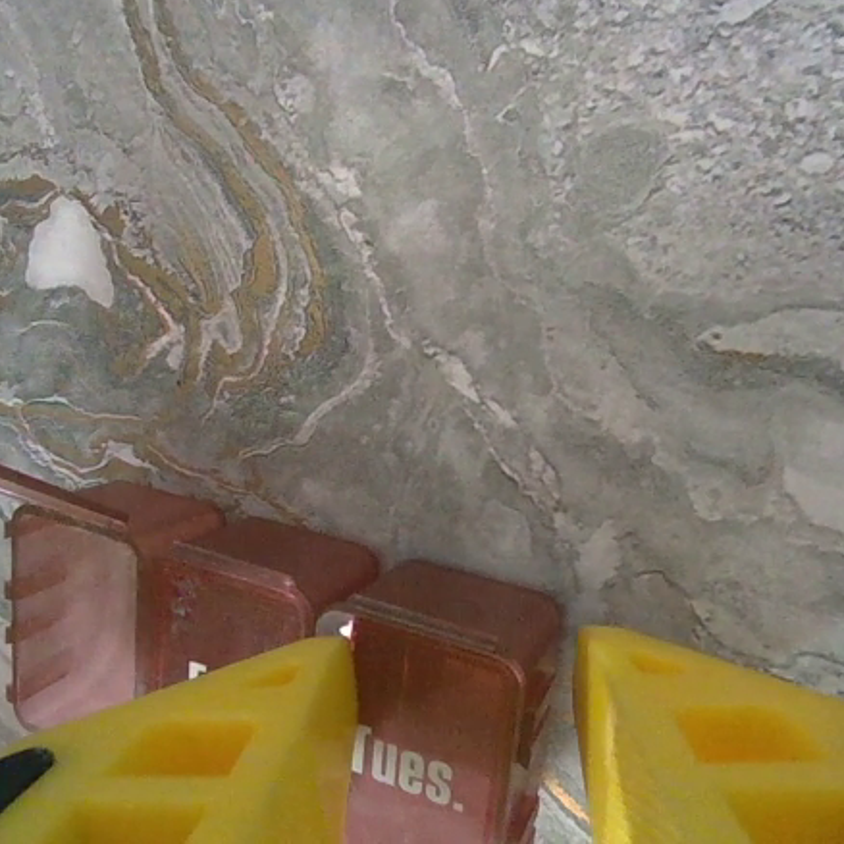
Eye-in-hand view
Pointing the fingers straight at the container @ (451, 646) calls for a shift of 0.002 m to the left and 0.004 m up.
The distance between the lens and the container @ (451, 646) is 0.091 m.
